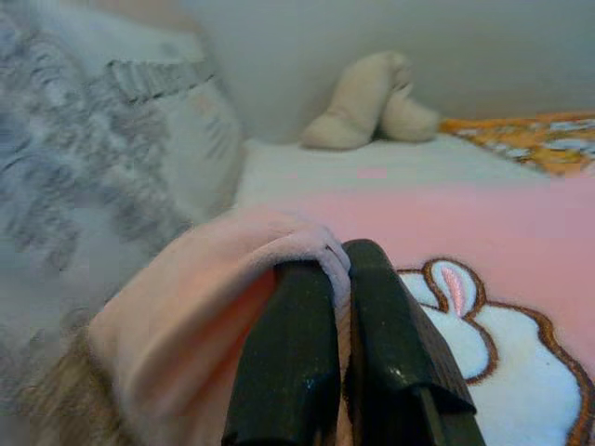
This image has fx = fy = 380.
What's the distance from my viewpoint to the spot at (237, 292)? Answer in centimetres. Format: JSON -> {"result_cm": 8.6}
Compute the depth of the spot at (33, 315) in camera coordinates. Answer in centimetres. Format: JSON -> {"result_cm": 27.9}
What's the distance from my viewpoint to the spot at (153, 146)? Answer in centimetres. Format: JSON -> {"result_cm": 55.2}
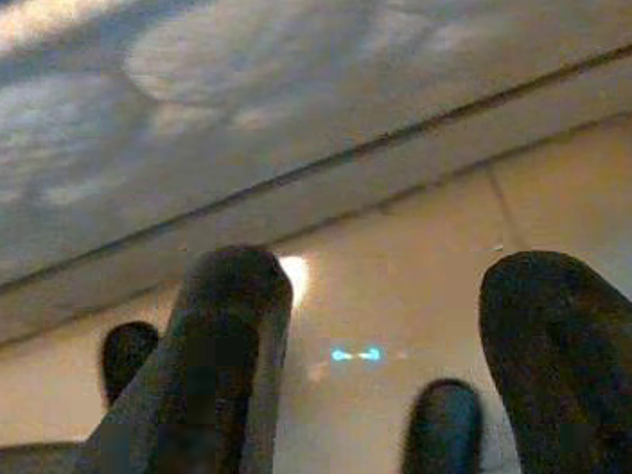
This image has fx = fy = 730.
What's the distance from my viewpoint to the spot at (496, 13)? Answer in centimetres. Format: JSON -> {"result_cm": 21.9}
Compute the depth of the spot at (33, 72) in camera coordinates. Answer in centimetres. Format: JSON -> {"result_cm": 16.6}
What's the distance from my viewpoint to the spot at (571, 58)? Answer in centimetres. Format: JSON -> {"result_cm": 31.7}
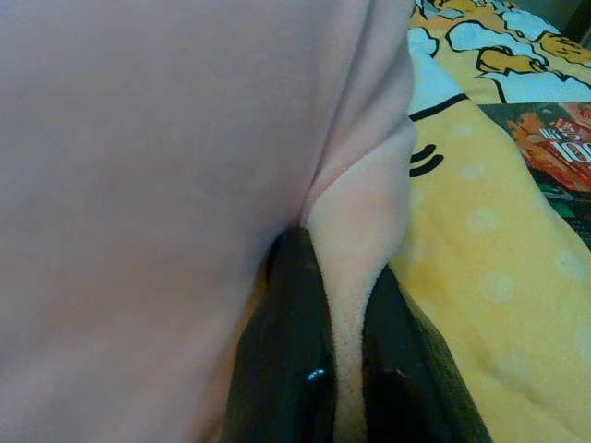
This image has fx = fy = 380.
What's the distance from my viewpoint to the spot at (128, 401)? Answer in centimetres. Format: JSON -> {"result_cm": 7.6}
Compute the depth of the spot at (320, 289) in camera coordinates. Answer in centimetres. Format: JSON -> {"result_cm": 6.8}
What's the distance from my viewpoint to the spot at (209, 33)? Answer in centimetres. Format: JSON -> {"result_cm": 6.6}
